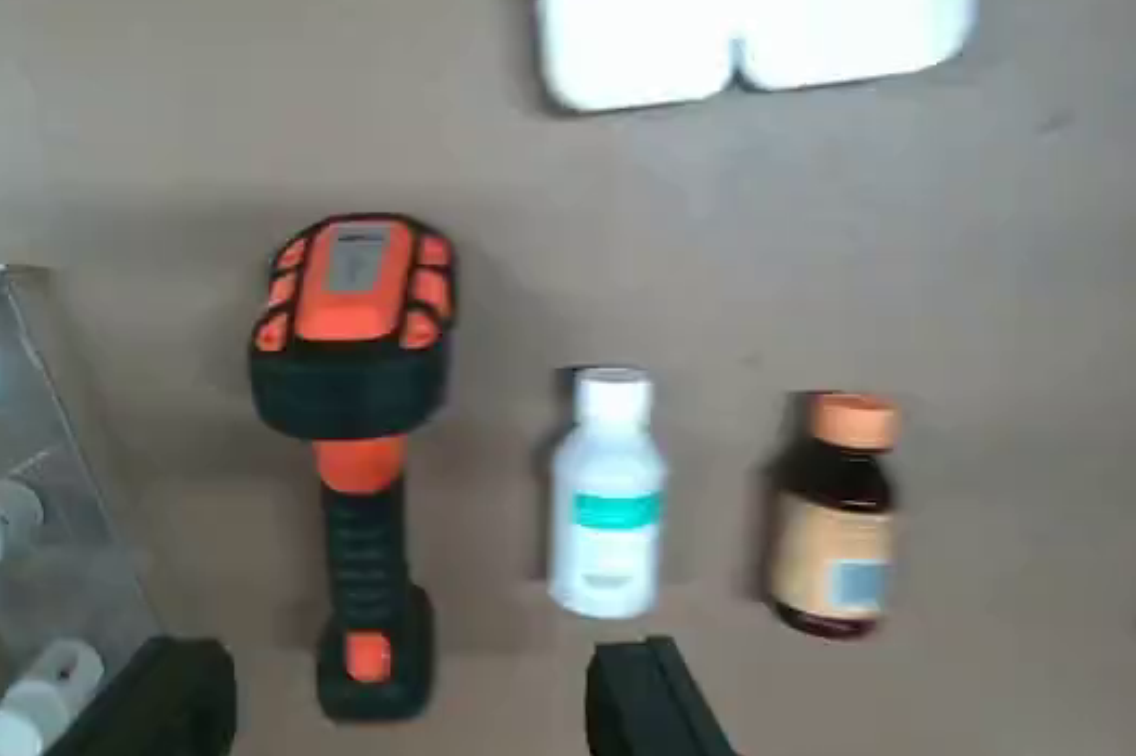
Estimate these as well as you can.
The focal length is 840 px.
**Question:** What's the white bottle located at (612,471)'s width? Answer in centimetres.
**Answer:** Somewhere near 4.2cm.

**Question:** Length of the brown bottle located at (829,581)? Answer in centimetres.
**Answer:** Maybe 10.1cm.

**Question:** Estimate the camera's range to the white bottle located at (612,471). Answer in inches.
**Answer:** Approximately 13.1in.

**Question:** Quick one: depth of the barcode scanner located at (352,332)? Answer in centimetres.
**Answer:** About 27.6cm from the camera.

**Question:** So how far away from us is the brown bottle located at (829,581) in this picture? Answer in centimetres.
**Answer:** Depth: 34.2cm.

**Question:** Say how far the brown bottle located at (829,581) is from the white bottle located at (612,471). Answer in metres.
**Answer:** Estimated: 0.103m.

